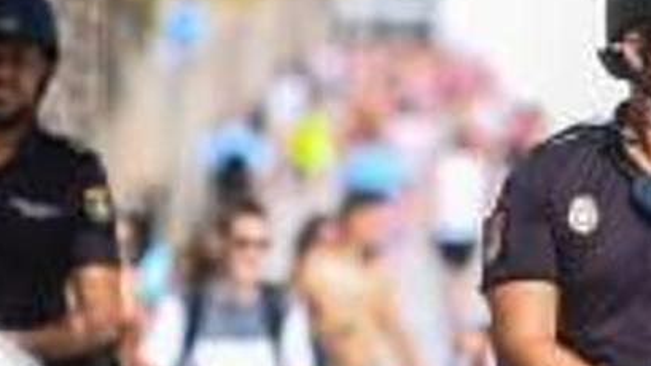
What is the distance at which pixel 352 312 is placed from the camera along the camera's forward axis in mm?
32257

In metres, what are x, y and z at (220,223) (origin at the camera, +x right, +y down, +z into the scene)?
(-0.35, 0.13, 28.00)

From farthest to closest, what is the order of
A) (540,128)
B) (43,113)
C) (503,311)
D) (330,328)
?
(540,128)
(330,328)
(43,113)
(503,311)

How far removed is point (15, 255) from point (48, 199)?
135 millimetres

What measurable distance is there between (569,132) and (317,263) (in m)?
18.9

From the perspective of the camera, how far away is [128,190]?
48303 mm

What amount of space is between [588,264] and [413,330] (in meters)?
53.5

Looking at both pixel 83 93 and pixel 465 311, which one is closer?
pixel 83 93

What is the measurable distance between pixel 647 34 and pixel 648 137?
0.90ft

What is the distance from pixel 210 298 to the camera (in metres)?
27.5

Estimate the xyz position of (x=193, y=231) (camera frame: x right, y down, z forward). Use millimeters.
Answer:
(-522, 192, 33310)

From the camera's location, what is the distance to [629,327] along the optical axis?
44.2 ft

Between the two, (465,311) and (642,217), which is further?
(465,311)

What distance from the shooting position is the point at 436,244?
59.0 m

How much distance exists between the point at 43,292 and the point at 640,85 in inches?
148

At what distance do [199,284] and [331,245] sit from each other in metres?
5.15

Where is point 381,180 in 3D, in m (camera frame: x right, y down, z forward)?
(0.24, -0.01, 36.63)

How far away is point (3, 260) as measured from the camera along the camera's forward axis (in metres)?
17.0

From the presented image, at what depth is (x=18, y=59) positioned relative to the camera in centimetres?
1691

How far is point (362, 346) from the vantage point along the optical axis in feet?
106

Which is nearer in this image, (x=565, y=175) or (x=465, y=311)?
(x=565, y=175)

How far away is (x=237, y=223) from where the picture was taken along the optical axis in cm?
2752

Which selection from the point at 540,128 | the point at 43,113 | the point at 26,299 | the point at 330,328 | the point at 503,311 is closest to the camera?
the point at 503,311
